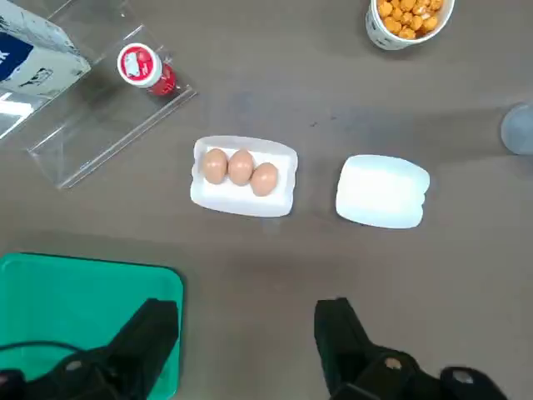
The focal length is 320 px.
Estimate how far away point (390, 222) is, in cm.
55.5
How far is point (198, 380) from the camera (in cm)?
62.8
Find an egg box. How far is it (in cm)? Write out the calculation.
Position in the image: (225, 196)
Edges: (192, 170), (295, 181)
Size in the image = √((295 − 192)² + (181 − 170)²) = 104 px
Actual size ≈ 17.8 cm
Distance from the camera = focal length × actual size ÷ size in the image = 320 × 17.8 ÷ 104 = 54.8 cm
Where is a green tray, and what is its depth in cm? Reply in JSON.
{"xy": [84, 309], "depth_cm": 60.3}
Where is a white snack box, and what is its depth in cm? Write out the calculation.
Position in the image: (382, 190)
Edges: (337, 185), (424, 197)
Size in the image = √((424 − 337)² + (197 − 185)²) = 88 px
Actual size ≈ 15.3 cm
Distance from the camera = focal length × actual size ÷ size in the image = 320 × 15.3 ÷ 88 = 55.6 cm
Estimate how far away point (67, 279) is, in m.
0.593
